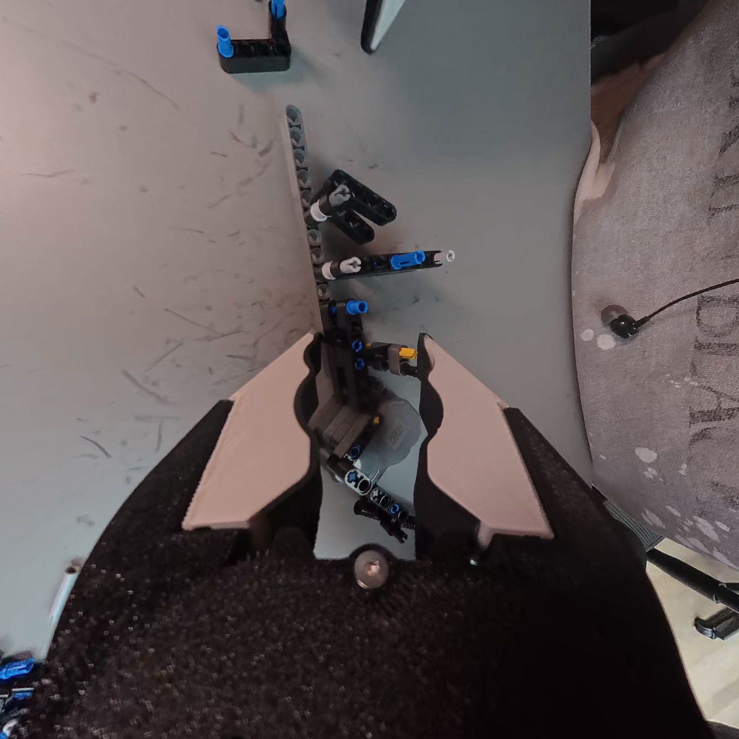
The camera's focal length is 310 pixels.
sensor-to-surface at [40, 385] distance: 131 millimeters
distance from camera to the surface at [606, 525]: 62 millimeters
camera range to the surface at [165, 244]: 139 millimeters
the surface at [577, 294] or the surface at [595, 498] nearer camera: the surface at [595, 498]
camera depth of the surface at [518, 731]: 37 millimeters
distance camera to the surface at [187, 308]: 145 millimeters
